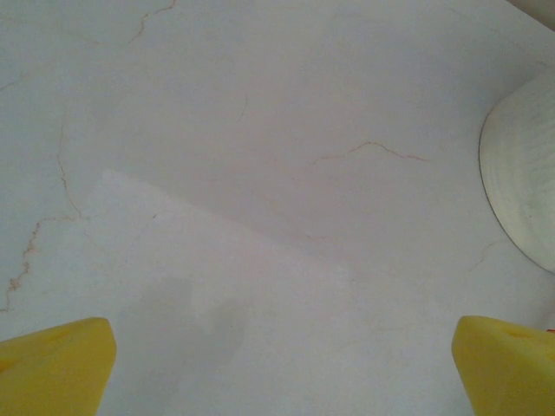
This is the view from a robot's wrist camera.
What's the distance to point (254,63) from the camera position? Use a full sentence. Point (254,63) sits 30.4 cm from the camera.
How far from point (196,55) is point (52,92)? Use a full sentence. distance from point (52,92) to point (196,55) is roughly 11.4 cm
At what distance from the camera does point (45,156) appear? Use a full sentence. The distance from the camera to point (45,156) is 23.5 cm.
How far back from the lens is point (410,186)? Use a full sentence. Point (410,186) appears at a camera distance of 32.2 cm.
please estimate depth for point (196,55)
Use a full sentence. The range from the camera to point (196,55) is 28.9 cm.
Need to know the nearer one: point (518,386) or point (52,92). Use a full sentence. Comparing how far point (518,386) and point (52,92) are from the camera, the nearer is point (518,386).
